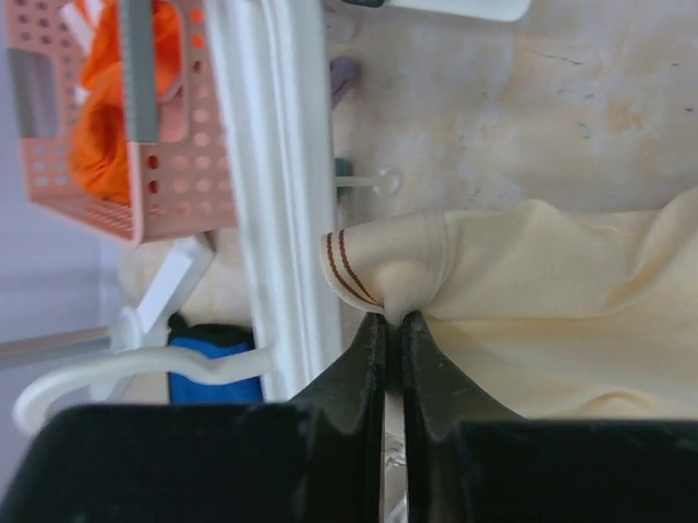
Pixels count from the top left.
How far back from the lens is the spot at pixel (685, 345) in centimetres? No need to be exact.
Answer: 15
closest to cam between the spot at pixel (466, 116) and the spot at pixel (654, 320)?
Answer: spot at pixel (654, 320)
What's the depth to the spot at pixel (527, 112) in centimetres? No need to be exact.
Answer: 20
